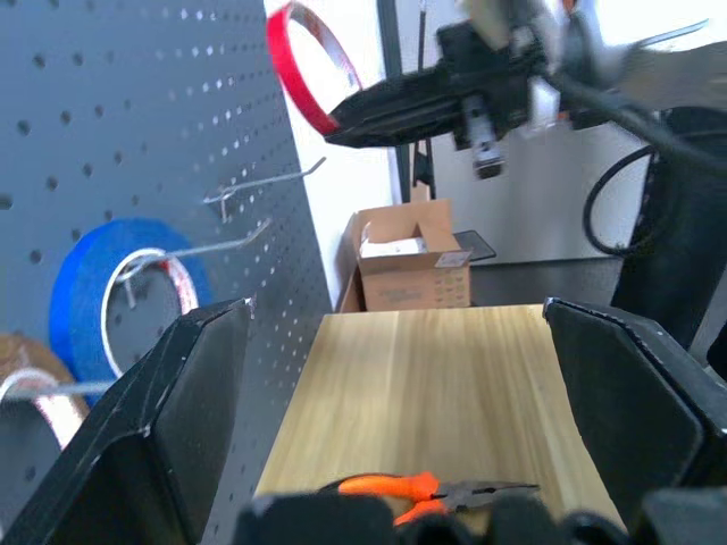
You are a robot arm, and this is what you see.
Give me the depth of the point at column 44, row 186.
The point at column 44, row 186 sits about 185mm away.

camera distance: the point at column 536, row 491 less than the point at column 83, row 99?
No

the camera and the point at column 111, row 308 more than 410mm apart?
No

